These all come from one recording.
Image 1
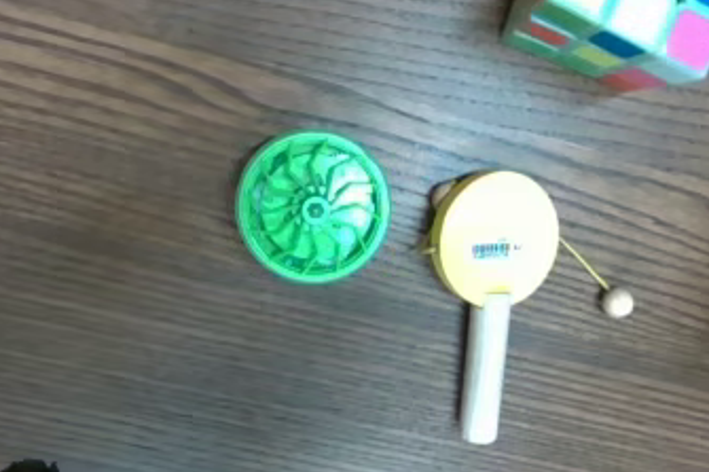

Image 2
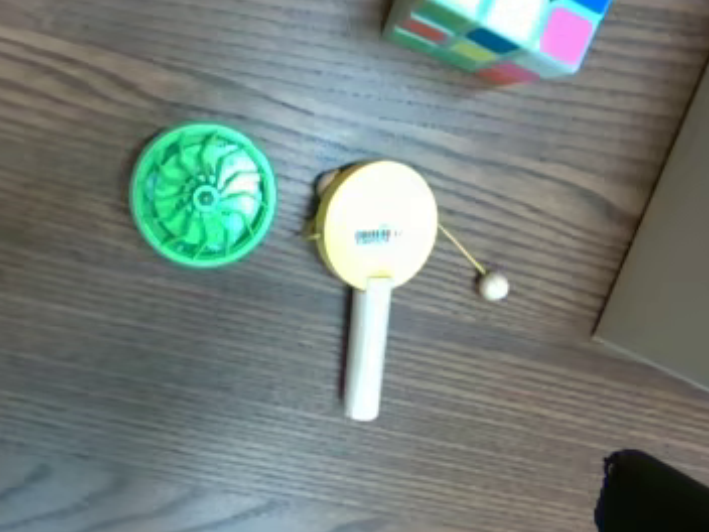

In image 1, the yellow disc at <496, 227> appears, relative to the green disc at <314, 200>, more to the right.
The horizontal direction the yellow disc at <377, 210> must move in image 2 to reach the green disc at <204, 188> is left.
